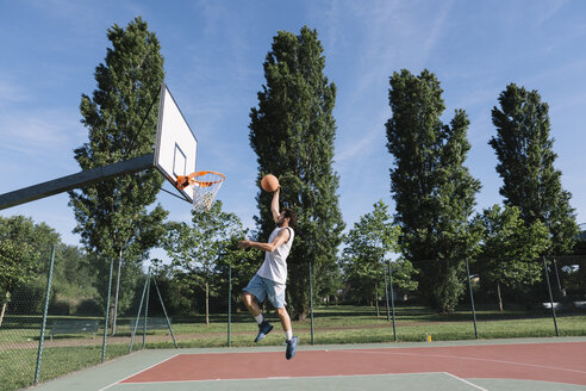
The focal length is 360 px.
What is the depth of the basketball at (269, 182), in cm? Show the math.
Edges: (260, 183), (279, 183)
Actual size ≈ 24.1 cm
Size in the image = 279 − 260 = 19 px
Distance = focal length × actual size / size in the image = 360 × 24.1 / 19 = 456.6 cm
